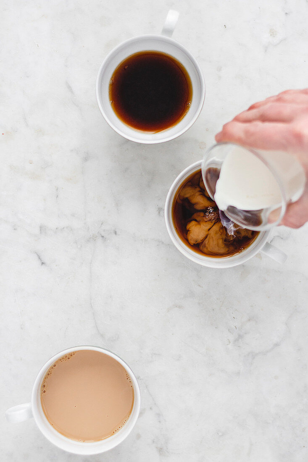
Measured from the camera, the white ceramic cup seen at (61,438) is 18.7 in away.
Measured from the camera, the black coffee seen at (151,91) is 19.4 in away.
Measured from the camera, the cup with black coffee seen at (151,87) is 19.4 in away.
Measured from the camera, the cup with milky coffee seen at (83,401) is 18.9 in away.
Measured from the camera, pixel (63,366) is 18.9 in away.
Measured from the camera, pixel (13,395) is 19.9 in away.
